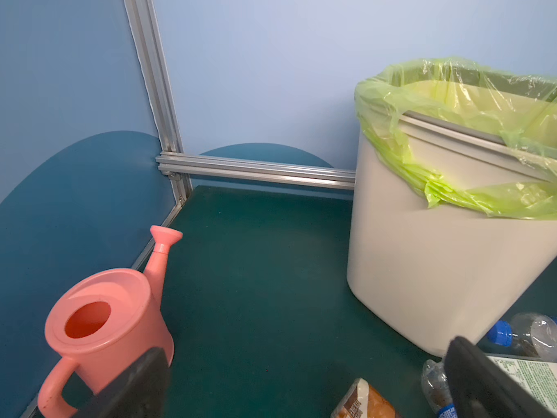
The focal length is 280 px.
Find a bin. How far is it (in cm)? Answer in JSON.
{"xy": [502, 148], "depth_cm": 20.0}
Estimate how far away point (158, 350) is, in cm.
9.1
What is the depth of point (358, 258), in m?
0.386
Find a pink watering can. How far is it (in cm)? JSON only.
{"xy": [90, 340], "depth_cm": 25.6}
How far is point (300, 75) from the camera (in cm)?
50.4
